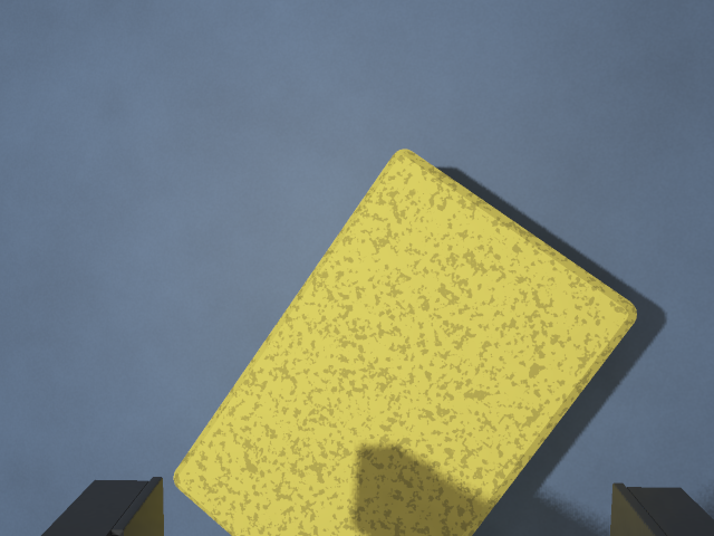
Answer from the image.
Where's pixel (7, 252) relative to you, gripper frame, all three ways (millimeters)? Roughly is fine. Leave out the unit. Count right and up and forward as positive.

(-119, +31, +124)

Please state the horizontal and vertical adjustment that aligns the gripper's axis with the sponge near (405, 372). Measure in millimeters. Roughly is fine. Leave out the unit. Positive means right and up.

(+5, +9)

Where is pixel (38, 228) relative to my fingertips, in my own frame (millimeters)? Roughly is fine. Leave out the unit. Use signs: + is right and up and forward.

(-108, +39, +122)

